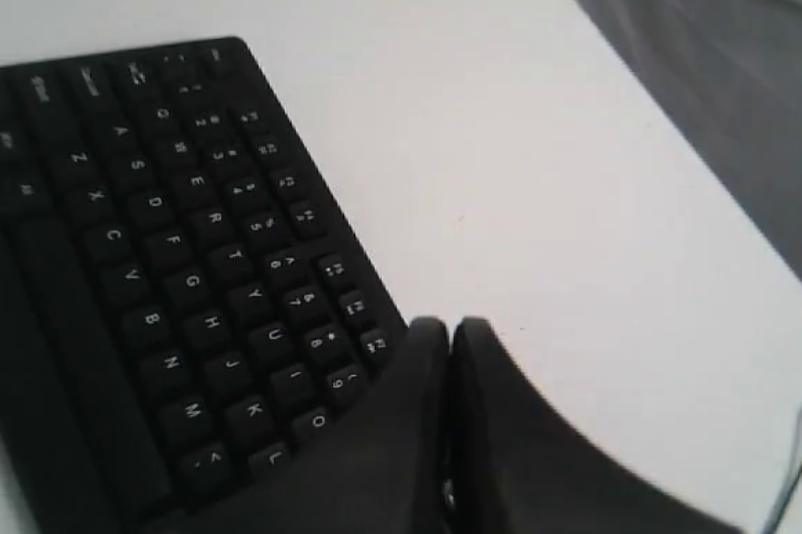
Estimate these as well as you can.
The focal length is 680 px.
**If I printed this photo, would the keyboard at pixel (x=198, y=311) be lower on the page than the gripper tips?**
no

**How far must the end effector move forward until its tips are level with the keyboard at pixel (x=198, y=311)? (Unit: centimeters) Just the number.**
13.0

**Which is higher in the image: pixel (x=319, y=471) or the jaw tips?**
the jaw tips

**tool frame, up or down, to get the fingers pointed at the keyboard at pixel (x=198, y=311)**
down

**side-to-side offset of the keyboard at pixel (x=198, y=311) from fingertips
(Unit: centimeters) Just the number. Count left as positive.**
9.2

